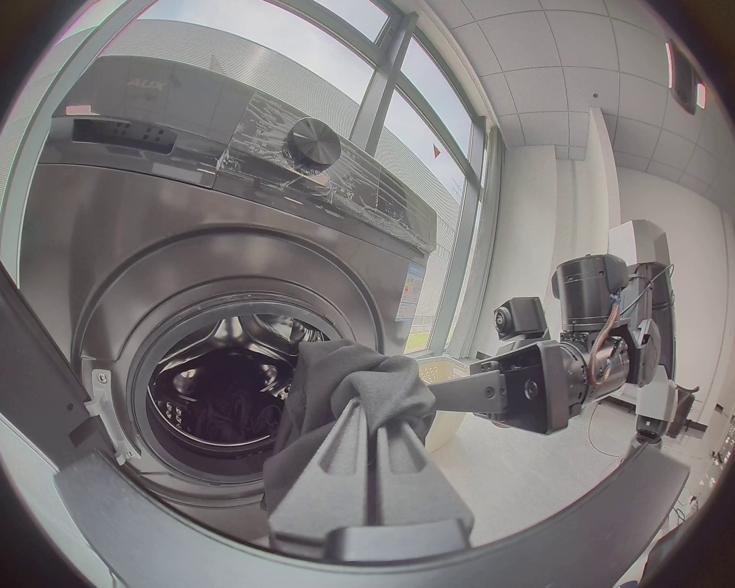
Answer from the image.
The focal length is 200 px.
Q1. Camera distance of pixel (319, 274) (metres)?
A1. 0.24 m

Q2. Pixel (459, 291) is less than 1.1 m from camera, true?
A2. no

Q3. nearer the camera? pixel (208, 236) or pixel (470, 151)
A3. pixel (208, 236)

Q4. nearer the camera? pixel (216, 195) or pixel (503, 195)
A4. pixel (216, 195)

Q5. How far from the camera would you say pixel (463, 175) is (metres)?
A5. 1.76 m

